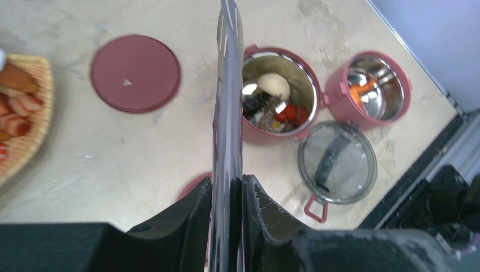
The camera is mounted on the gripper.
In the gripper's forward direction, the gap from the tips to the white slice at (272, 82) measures 26.4 centimeters.
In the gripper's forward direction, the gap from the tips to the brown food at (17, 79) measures 20.2 centimeters.
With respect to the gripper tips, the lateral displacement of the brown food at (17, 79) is 30.7 centimeters left.
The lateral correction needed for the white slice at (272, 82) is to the right.
